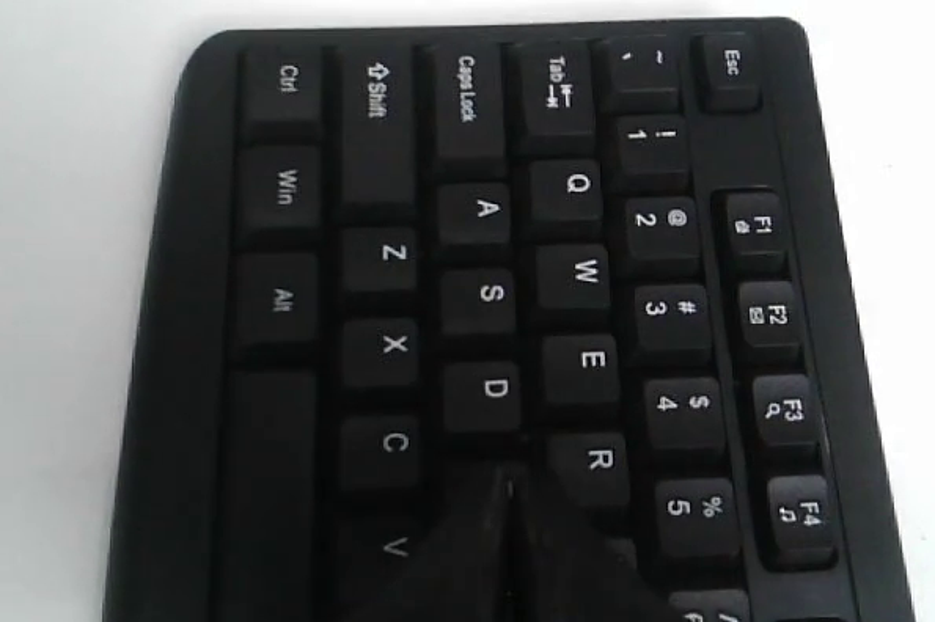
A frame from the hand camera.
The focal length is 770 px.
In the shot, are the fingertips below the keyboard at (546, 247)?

Yes.

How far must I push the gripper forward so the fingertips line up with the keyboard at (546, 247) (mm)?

50 mm.

